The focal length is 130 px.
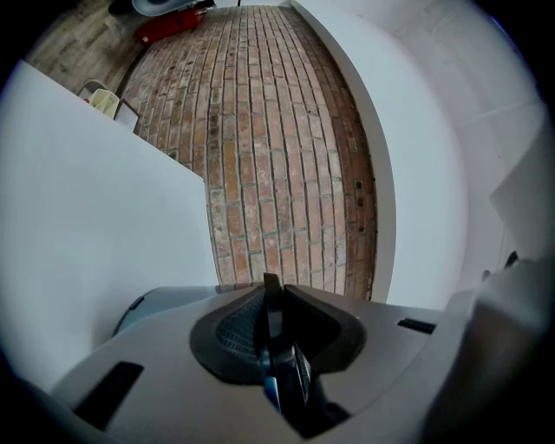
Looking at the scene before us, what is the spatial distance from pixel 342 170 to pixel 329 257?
36.6 cm

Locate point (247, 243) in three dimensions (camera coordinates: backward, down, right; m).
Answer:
(-0.460, 0.079, -0.093)

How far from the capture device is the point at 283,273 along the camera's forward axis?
0.483 meters

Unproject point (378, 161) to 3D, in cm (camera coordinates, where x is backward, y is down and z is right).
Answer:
(-43.0, -24.5, 43.1)

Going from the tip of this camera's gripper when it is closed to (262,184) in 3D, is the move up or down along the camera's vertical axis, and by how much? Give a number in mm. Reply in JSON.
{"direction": "up", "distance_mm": 185}

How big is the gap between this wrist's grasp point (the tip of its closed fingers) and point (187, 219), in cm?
31.3

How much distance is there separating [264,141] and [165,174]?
360 mm

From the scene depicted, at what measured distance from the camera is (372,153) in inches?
17.80

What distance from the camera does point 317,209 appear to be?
0.487 metres

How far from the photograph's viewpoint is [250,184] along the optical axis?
17.75 inches

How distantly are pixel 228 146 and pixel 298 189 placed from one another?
0.308 metres

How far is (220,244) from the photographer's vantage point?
448 mm

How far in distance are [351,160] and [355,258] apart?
43.5 centimetres

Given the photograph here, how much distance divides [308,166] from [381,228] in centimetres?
40.2

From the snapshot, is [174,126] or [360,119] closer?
[174,126]

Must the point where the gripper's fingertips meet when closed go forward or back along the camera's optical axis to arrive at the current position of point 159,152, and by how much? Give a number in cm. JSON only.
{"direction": "forward", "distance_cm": 8.0}

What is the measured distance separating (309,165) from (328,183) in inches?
4.10

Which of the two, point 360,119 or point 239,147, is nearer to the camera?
point 239,147

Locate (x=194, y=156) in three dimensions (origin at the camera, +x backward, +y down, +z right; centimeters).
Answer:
(-42.1, -24.3, -29.6)

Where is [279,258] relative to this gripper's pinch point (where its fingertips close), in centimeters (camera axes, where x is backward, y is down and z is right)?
(-36.8, 8.8, 1.4)

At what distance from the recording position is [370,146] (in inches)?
17.77

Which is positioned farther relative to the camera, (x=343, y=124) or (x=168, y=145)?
(x=343, y=124)

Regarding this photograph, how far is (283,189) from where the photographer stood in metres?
0.466

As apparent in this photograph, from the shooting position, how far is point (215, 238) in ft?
1.459

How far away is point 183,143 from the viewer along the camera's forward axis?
1.352 feet
